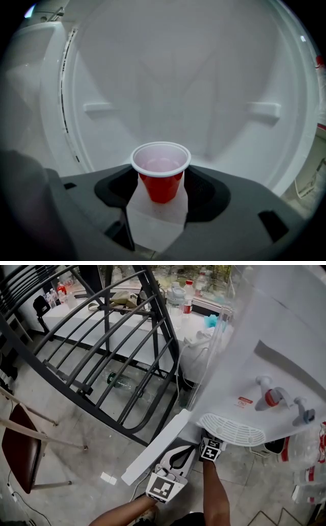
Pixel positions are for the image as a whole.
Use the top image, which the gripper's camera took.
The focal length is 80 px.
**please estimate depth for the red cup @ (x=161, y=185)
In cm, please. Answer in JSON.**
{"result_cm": 6.5}

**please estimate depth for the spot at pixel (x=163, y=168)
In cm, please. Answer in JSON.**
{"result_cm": 9.6}

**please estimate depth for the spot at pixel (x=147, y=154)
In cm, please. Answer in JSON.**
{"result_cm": 9.6}

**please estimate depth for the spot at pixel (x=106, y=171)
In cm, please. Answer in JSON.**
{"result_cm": 5.3}

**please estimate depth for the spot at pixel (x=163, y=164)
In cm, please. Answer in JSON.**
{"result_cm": 9.8}

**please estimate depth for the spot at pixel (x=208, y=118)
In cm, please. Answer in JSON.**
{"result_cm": 16.9}

